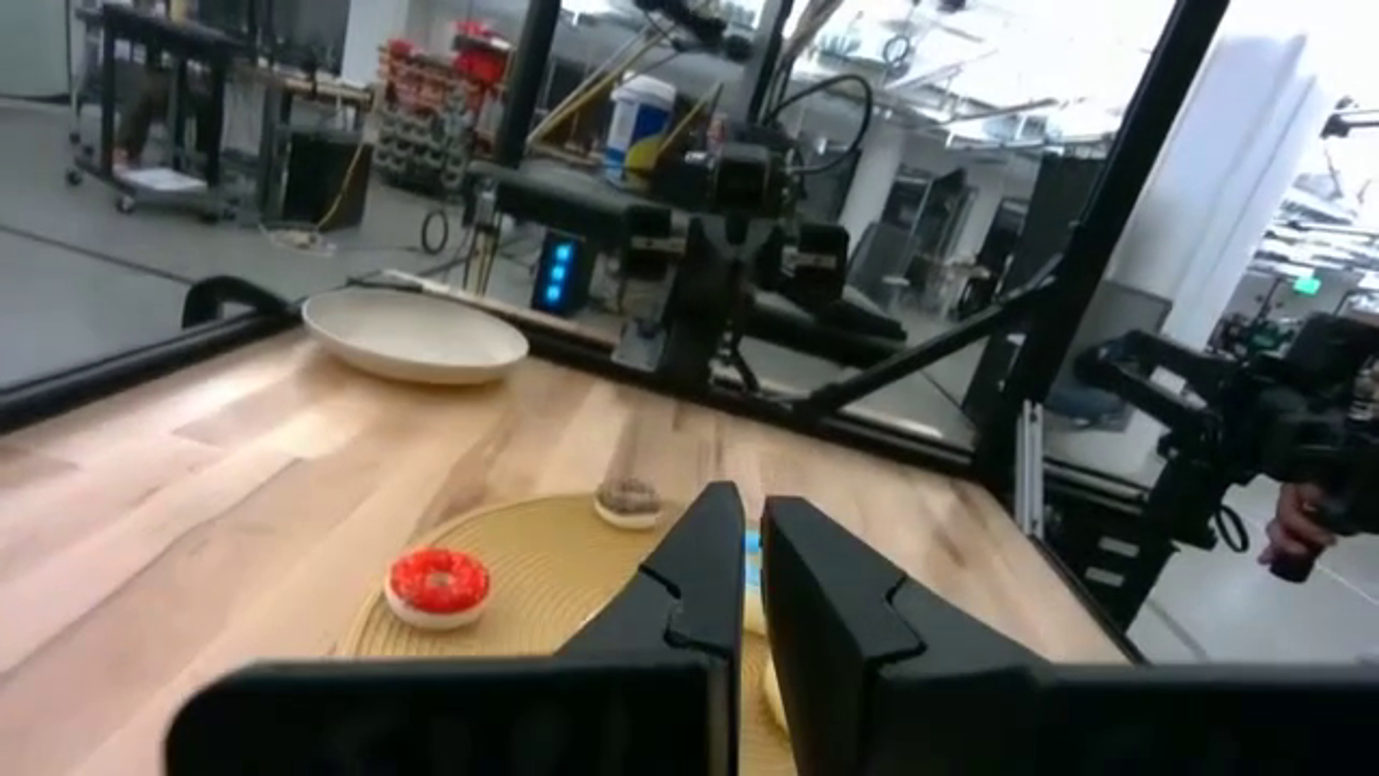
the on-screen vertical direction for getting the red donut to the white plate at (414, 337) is up
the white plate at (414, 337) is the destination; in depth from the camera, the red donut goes farther
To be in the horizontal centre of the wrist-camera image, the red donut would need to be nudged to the right.
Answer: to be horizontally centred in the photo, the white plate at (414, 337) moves right.
